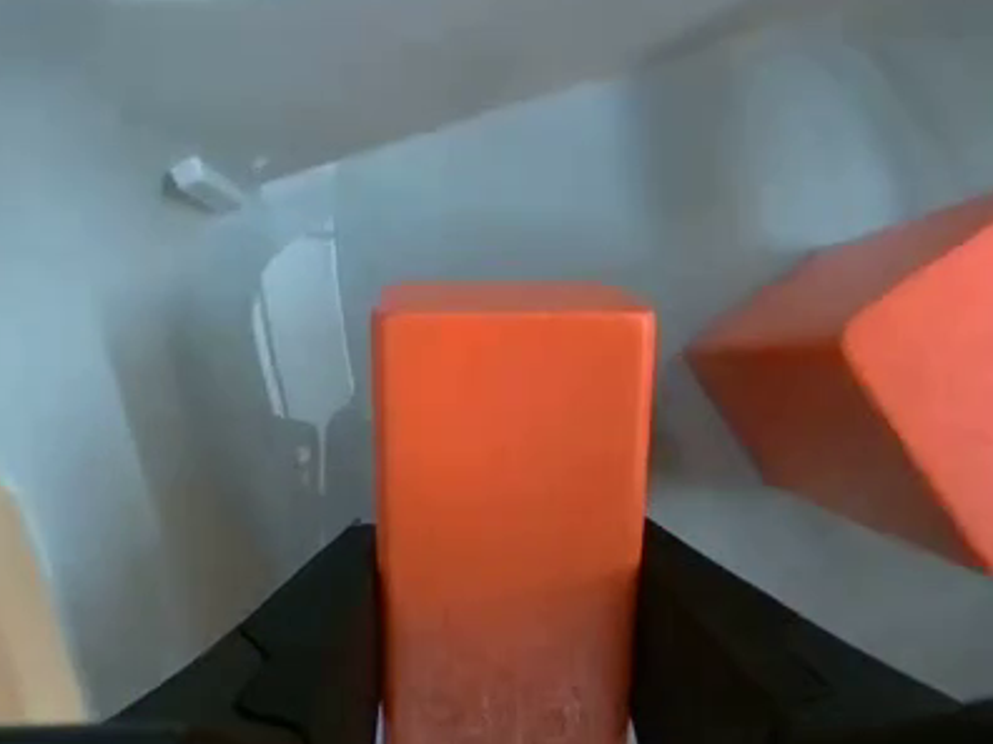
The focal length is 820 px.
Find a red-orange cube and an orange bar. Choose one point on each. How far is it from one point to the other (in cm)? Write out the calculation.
Red-orange cube: pixel (956, 377), depth: about 7.4 cm
Orange bar: pixel (510, 361), depth: about 8.3 cm
Gap in the image plane: about 4.0 cm
Depth gap = 8.3 - 7.4 = 0.9 cm
Straight-line distance = sqrt(gap in the image plane^2 + depth gap^2) = sqrt(4.0^2 + 0.9^2) = 4.1 cm
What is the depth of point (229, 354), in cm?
14.3
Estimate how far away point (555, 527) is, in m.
0.086
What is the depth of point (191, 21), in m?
0.088
